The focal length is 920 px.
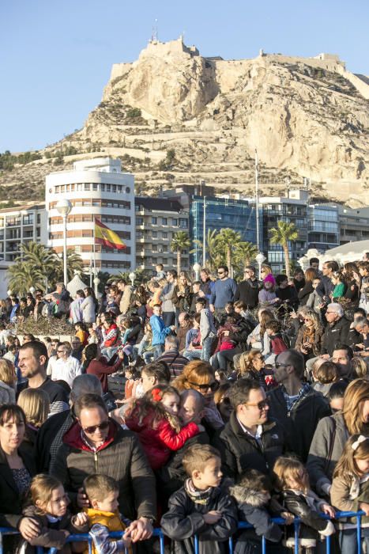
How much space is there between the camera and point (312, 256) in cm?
4272

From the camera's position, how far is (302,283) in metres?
18.1

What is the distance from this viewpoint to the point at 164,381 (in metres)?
7.37

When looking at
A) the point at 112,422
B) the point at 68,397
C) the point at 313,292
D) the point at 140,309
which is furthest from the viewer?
the point at 140,309

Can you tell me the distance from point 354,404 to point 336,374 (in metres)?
1.22

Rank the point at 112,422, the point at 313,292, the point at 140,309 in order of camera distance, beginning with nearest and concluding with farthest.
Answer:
the point at 112,422 → the point at 313,292 → the point at 140,309

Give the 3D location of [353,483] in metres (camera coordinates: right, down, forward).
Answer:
(1.10, 1.35, 5.99)

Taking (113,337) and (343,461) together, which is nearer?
(343,461)

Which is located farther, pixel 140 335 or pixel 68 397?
pixel 140 335

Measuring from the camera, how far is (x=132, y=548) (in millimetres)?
5660

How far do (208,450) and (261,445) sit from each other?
76cm

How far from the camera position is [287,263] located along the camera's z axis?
254 feet

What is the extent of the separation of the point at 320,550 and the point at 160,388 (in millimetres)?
1486

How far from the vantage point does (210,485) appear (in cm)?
558

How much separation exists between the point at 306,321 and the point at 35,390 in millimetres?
5513

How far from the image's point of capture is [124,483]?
575 cm

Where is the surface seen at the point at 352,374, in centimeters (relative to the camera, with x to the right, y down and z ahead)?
(154, 90, 844)

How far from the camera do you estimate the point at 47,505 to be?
5363 mm

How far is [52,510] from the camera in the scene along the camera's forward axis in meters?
5.37

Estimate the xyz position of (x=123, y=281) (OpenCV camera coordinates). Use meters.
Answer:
(-1.41, 0.10, 21.38)

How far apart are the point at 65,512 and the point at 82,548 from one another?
0.28 metres

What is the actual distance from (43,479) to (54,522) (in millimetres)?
264

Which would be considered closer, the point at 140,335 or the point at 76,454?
the point at 76,454
